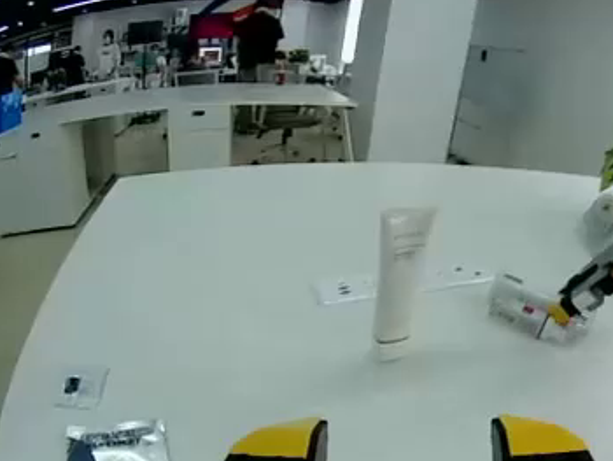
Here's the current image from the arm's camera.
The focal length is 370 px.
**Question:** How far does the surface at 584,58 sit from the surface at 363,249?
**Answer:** around 265 centimetres

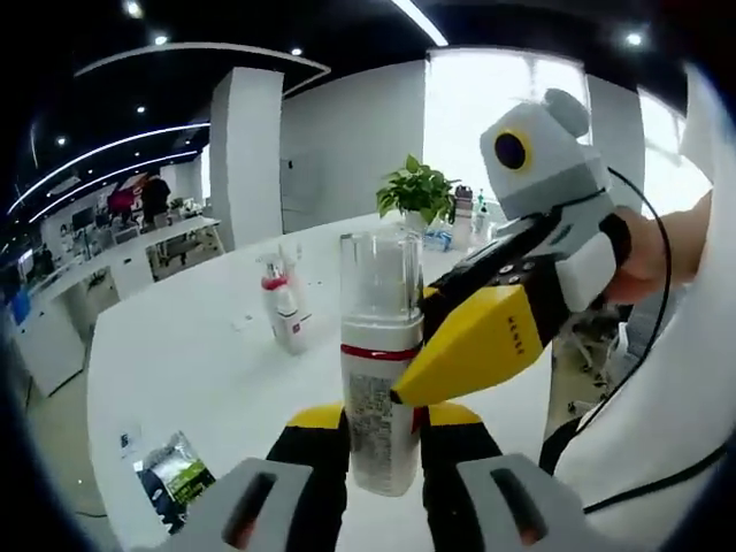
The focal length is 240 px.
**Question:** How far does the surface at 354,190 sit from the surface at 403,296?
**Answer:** around 300 centimetres

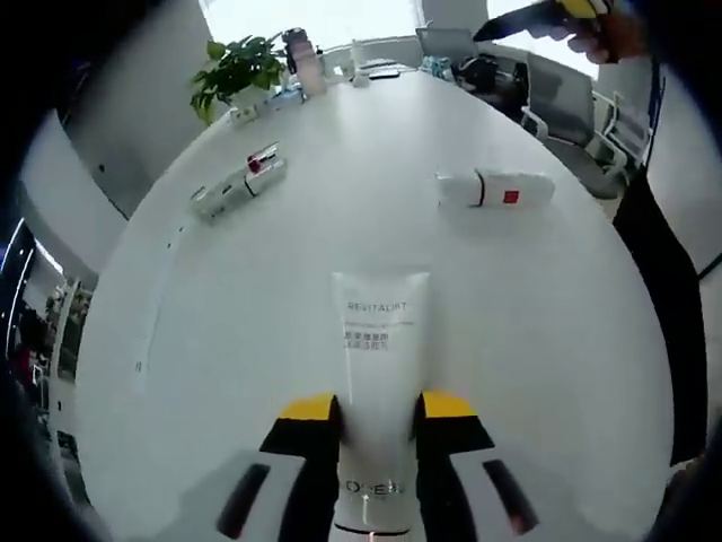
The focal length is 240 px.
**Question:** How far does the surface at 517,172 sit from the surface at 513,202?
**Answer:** around 3 centimetres

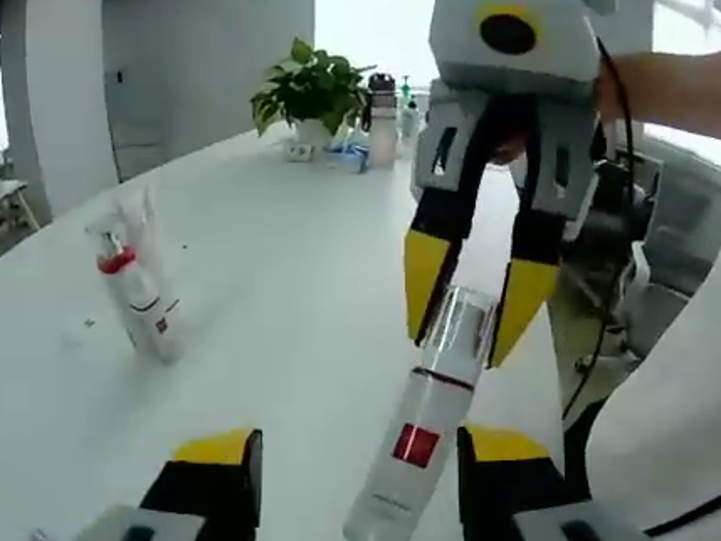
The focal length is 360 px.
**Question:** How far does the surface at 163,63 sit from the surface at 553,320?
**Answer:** around 349 centimetres

